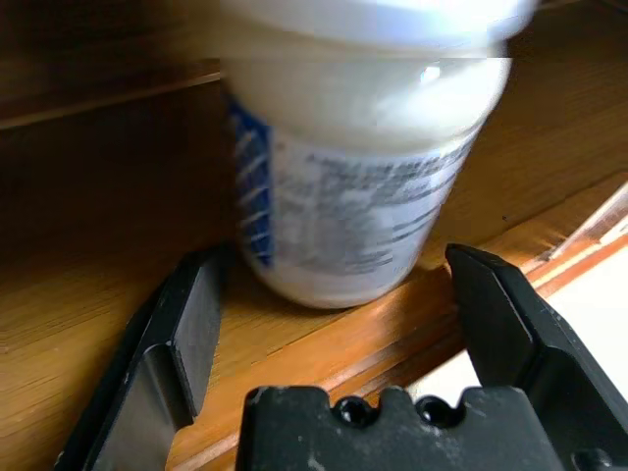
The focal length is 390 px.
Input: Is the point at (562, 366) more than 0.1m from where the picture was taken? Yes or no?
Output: no
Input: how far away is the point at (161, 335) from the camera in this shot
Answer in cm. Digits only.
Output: 6.9
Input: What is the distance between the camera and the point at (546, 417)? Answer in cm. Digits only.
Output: 7.2
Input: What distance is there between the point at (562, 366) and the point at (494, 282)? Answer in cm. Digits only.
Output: 2.2
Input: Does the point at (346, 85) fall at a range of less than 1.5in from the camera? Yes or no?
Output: no
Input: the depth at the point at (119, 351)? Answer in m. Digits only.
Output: 0.070
